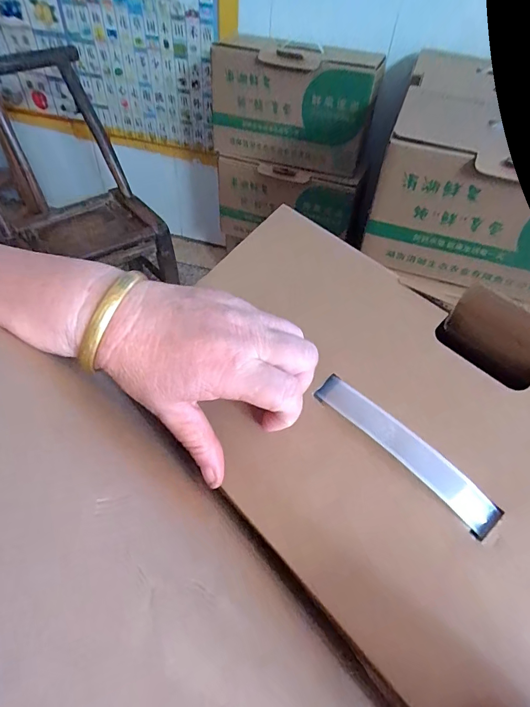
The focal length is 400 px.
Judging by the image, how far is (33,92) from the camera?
132.2cm

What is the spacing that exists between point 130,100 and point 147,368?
1278mm

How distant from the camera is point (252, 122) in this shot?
92.4 centimetres

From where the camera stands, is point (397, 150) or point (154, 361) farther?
point (397, 150)

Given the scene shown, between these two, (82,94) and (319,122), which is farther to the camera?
(82,94)

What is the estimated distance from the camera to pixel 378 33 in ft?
4.03

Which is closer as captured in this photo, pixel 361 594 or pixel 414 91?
pixel 361 594

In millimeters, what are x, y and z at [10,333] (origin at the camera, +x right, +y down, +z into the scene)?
(-135, -10, 210)

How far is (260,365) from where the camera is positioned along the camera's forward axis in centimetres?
21.1

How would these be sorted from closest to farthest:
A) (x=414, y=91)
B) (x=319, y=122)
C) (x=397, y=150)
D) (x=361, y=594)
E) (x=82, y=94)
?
1. (x=361, y=594)
2. (x=397, y=150)
3. (x=414, y=91)
4. (x=319, y=122)
5. (x=82, y=94)

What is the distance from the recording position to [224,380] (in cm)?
20.4

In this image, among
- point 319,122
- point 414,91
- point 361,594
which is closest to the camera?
point 361,594

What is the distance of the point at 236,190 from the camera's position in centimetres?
110.7

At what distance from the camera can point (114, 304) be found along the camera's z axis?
20.7 centimetres

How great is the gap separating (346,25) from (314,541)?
1.41 metres

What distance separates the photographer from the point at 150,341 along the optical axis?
0.671 ft

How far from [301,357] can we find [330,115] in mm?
837

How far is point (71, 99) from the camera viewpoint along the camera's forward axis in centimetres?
123.3

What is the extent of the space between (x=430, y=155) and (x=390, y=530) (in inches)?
20.85

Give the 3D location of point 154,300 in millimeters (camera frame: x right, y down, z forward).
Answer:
(-60, -28, 214)

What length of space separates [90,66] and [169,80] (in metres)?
0.22

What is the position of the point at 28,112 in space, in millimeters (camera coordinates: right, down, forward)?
(-838, -853, 1405)

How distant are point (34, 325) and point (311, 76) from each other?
0.89 metres
